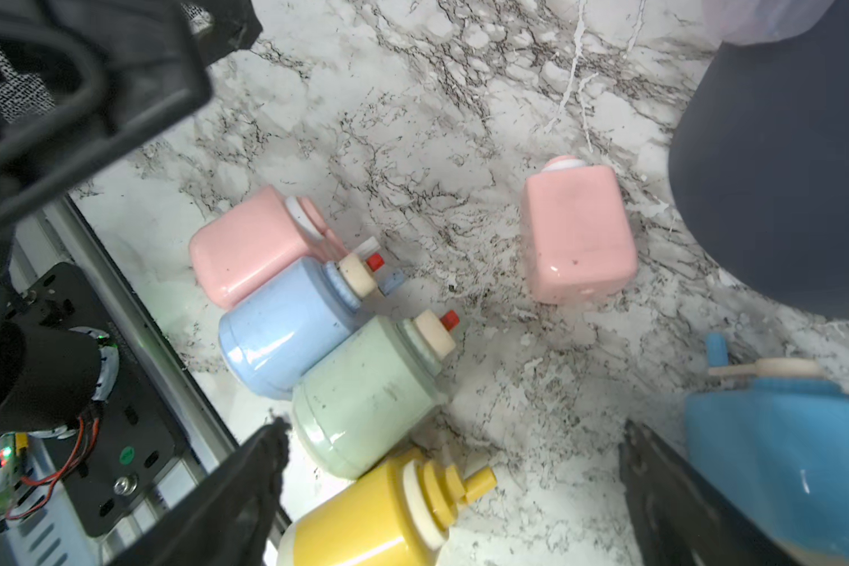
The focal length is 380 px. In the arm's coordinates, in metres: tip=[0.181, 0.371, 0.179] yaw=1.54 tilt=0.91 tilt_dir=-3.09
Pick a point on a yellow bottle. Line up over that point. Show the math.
Yellow bottle: pixel (375, 533)
Going straight down, the gripper lands at: (483, 437)
Gap right in the image ~ -0.043 m
Gap up in the image ~ -0.032 m
Image right, in the arm's axes = (cos(yaw), sin(yaw)) = (cos(1.54), sin(1.54)) = (0.031, 1.000)
Image up, in the arm's axes = (-sin(yaw), cos(yaw)) = (-1.000, 0.031)
Move = gap right * image right + gap up * image up = -0.043 * (0.031, 1.000) + (-0.032) * (-1.000, 0.031) = (0.031, -0.044) m
New position = tip + move = (0.181, 0.371) + (0.031, -0.044) = (0.212, 0.327) m
Distance to move = sqrt(0.031**2 + (-0.044)**2) = 0.054 m
Lined up to begin with (within 0.02 m)? 0.054 >= 0.02, so no
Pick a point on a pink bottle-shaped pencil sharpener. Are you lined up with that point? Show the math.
Pink bottle-shaped pencil sharpener: pixel (275, 229)
Going straight down, the gripper lands at: (483, 437)
Gap right in the image ~ -0.119 m
Gap up in the image ~ 0.104 m
Image right, in the arm's axes = (cos(yaw), sin(yaw)) = (cos(1.54), sin(1.54)) = (0.031, 1.000)
Image up, in the arm's axes = (-sin(yaw), cos(yaw)) = (-1.000, 0.031)
Move = gap right * image right + gap up * image up = -0.119 * (0.031, 1.000) + 0.104 * (-1.000, 0.031) = (-0.108, -0.116) m
New position = tip + move = (0.181, 0.371) + (-0.108, -0.116) = (0.073, 0.255) m
Distance to move = sqrt((-0.108)**2 + (-0.116)**2) = 0.158 m
Lined up (within 0.02 m)? 0.158 >= 0.02, so no
